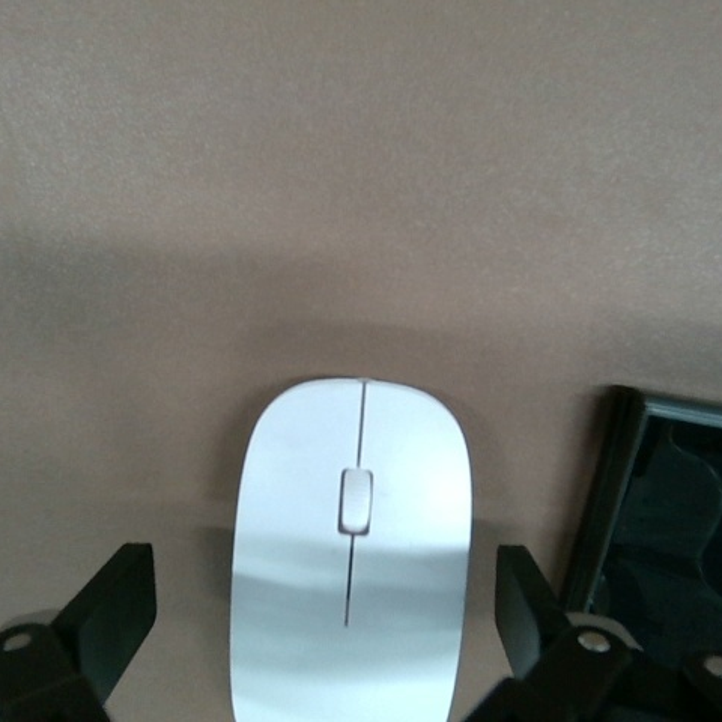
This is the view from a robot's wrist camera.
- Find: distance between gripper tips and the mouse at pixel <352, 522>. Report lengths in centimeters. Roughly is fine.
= 4
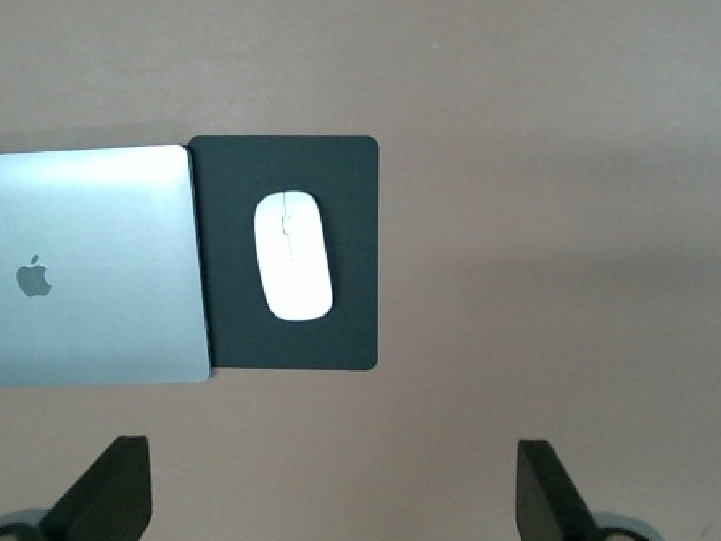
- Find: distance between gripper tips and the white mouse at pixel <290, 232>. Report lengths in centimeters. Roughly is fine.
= 37
